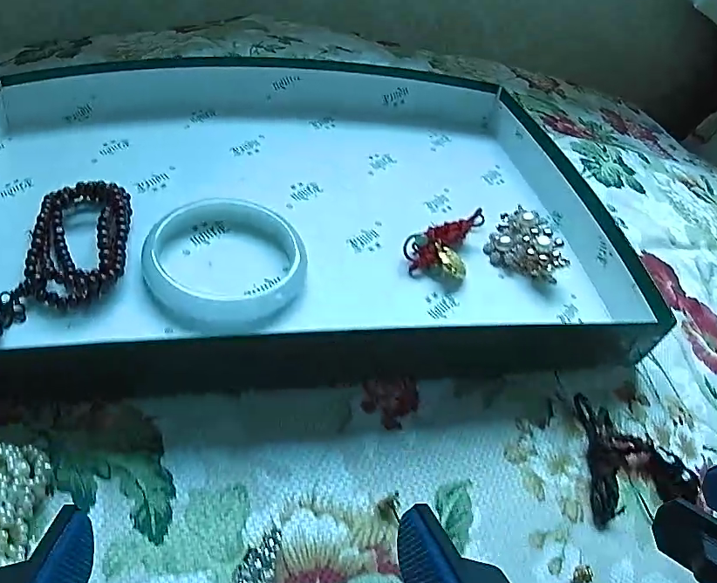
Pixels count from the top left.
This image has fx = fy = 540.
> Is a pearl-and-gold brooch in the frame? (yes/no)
Yes
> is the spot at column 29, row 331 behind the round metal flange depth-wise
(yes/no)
Not visible
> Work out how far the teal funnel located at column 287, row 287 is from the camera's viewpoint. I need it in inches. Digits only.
Not in this picture
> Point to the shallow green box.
column 265, row 362
